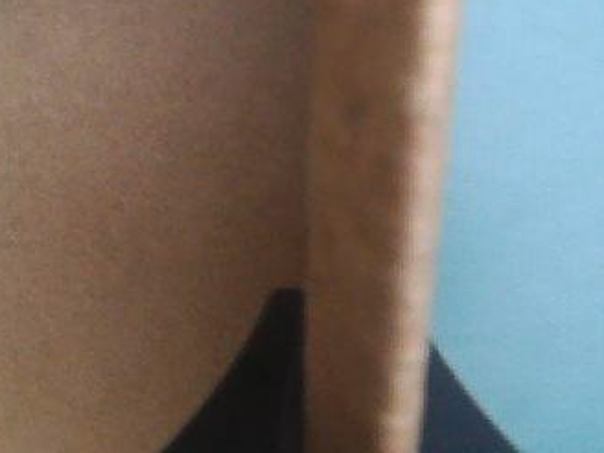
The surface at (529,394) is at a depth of 8.8 inches.
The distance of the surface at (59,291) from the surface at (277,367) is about 4.3 inches.
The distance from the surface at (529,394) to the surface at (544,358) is 0.4 inches.
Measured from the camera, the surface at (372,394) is 2.5 inches away.
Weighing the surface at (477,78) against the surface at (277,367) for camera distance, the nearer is the surface at (277,367).
